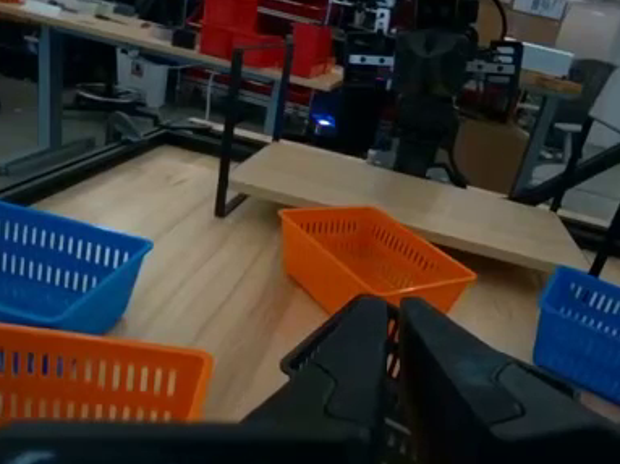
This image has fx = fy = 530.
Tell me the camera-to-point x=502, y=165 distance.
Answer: 99.2 inches
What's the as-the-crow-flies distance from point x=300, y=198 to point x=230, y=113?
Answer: 4.4 inches
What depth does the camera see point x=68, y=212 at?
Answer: 20.9 inches
